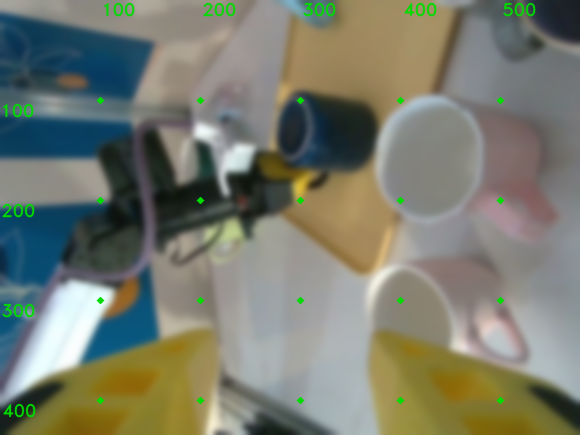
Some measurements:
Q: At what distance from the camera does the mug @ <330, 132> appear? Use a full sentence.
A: The mug @ <330, 132> has a depth from the camera of 372 mm.
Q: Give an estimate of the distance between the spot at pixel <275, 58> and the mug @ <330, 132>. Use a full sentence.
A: The Euclidean distance from the spot at pixel <275, 58> to the mug @ <330, 132> measures 270 mm.
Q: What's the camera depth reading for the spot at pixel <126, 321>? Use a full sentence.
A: Relative to the camera, the spot at pixel <126, 321> sits at a depth of 822 mm.
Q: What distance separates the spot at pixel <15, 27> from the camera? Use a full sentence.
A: Looking through the camera, the spot at pixel <15, 27> is about 594 mm away.
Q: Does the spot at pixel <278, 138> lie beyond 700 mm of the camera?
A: No
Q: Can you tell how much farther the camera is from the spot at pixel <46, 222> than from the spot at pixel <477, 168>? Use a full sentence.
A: The depth of the spot at pixel <46, 222> exceeds that of the spot at pixel <477, 168> by 457 mm.
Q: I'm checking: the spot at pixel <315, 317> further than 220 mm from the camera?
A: Yes
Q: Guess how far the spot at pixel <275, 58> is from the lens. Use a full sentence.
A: The distance from the camera to the spot at pixel <275, 58> is 572 mm.
